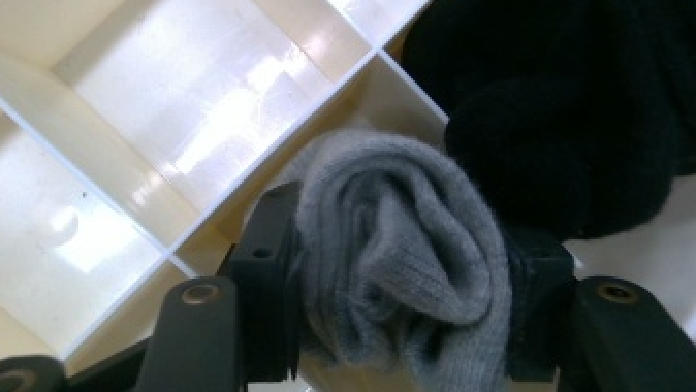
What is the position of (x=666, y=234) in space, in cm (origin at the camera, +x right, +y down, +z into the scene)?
(5.9, 0.7, 8.4)

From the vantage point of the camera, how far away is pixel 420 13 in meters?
0.097

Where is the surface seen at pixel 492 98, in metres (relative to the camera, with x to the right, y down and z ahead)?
(0.023, -0.016, 0.072)

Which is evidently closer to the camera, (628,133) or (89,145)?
(628,133)

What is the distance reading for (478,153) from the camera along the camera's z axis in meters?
0.074

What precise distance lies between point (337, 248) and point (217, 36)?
0.089 m

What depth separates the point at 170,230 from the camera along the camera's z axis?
0.325 ft

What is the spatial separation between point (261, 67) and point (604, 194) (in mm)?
97

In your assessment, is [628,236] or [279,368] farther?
[628,236]

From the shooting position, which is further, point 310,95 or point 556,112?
point 310,95

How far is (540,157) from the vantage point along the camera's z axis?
0.072m

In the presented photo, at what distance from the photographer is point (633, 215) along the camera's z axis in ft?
0.242

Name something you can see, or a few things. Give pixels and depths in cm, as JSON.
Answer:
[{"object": "rolled grey sock", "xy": [399, 283], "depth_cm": 6.3}, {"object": "black sock", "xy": [604, 75], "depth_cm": 7.2}]

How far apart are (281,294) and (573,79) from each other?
0.057 metres

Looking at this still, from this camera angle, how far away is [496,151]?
7.3 centimetres

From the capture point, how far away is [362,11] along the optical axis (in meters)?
0.135

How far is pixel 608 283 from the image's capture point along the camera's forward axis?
0.064m
